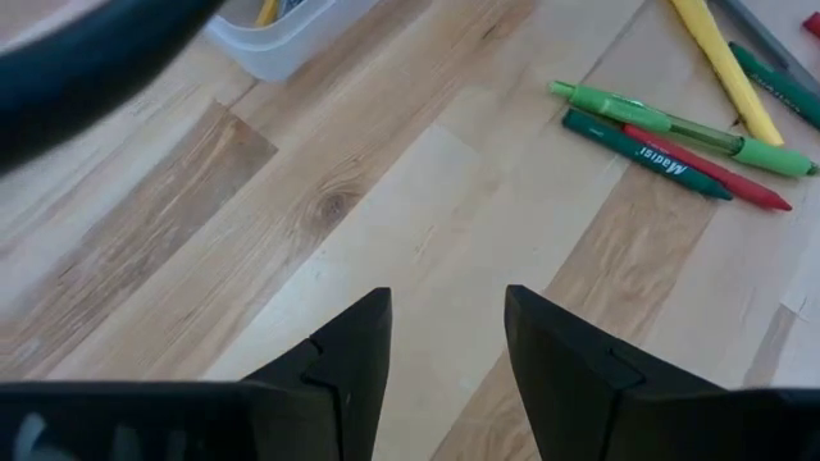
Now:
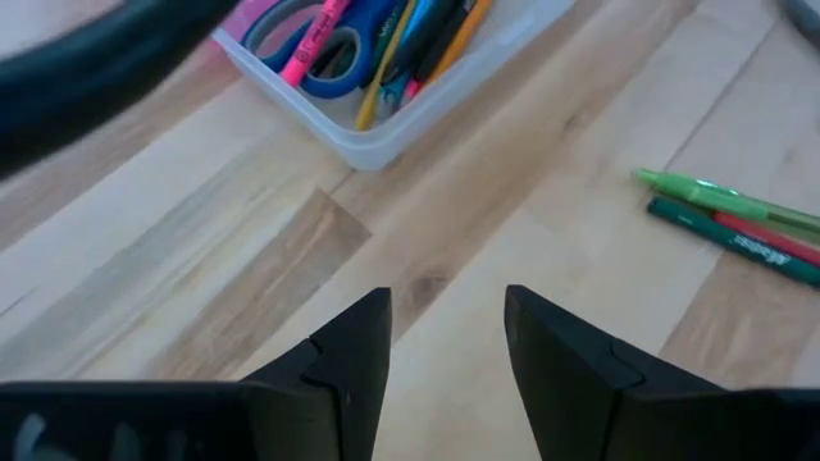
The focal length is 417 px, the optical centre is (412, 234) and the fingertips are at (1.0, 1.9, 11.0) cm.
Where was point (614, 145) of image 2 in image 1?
[532, 56]
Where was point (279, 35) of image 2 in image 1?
out of view
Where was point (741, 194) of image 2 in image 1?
[647, 106]
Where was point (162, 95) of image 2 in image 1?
out of view
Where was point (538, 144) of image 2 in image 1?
[457, 54]
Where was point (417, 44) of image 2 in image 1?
out of view
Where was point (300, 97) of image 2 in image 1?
out of view
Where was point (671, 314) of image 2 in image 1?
[577, 225]
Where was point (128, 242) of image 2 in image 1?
out of view
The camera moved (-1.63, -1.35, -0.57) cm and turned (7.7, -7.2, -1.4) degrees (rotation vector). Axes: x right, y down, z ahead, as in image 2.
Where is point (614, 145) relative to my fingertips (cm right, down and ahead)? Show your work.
Same point in image 1: (532, 56)
Lens distortion: small
Corrected for the turn = (532, 56) rotated by (-7.7, 7.2, 1.4) degrees = (588, 116)
Parallax in y = 116 − 145 = -29 px
Pixels from centre = 116 − 234 = -118 px
Depth = (focal length × move down − pixels from centre × move ahead) ÷ parallax = (417 × (-1.35) − (-118) × (-0.57)) ÷ (-29) = (-562.95 − 67.26) ÷ (-29) = -630.21 ÷ (-29) = 21.7 cm
Right of the camera = (x − centre x) × depth ÷ focal length = (614 − 412) × 21.7 ÷ 417 = 10.5 cm
Down from the camera = (y − centre y) × depth ÷ focal length = (145 − 234) × 21.7 ÷ 417 = -4.6 cm
From the fingertips = (right, down, depth) − fingertips = (10.5, -4.6, 21.7) − (1.0, 1.9, 11.0) = (9.5, -6.5, 10.7) cm
Would closing now pinch that exact spot? no
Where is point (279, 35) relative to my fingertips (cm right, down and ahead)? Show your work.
Same point in image 1: out of view, so can't triangulate
Depth ≈ 24.7 cm
Right of the camera ≈ -8.0 cm
Down from the camera ≈ -11.9 cm
From the fingertips = (right, down, depth) − fingertips = (-8.0, -11.9, 24.7) − (1.0, 1.9, 11.0) = (-9.0, -13.8, 13.7) cm
Would closing now pinch that exact spot? no
